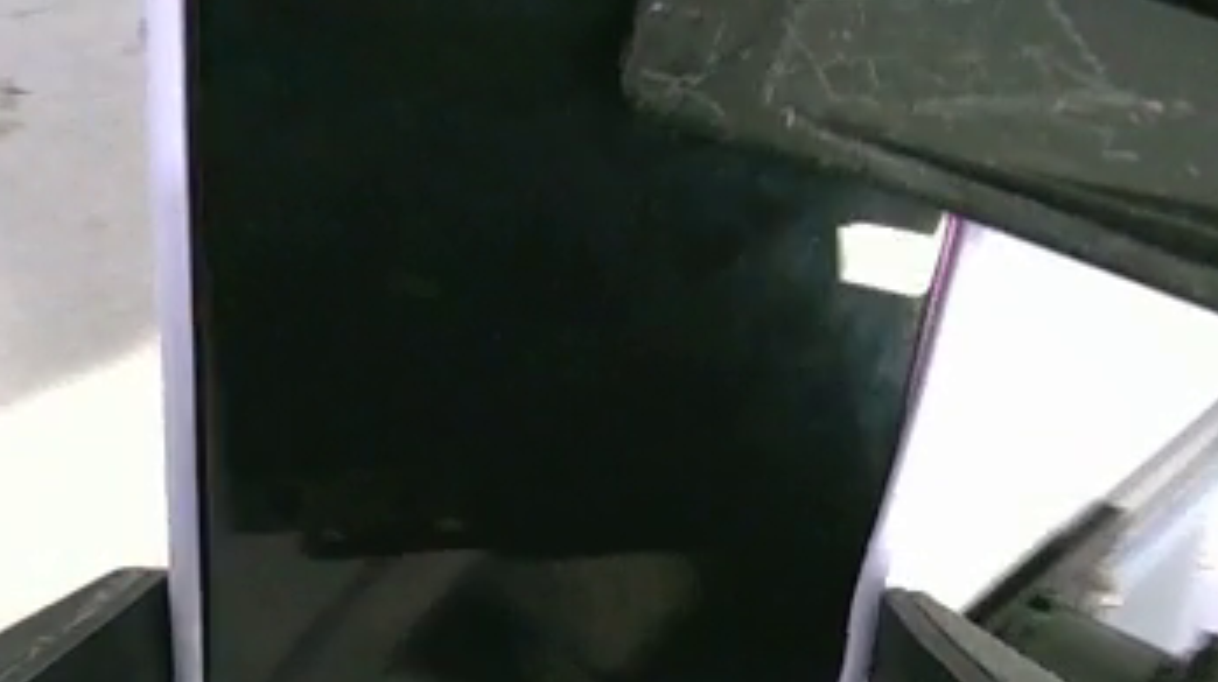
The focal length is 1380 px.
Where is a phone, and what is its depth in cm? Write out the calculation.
Location: (537, 368)
Edge pixels: (159, 246), (936, 246)
Size in pixels = 936 - 159 = 777 px
Real size ≈ 6.9 cm
Distance = focal length × real size / size in pixels = 1380 × 6.9 / 777 = 12.3 cm
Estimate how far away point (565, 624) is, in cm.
14.0
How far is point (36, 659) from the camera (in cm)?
11.5
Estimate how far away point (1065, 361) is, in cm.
52.3
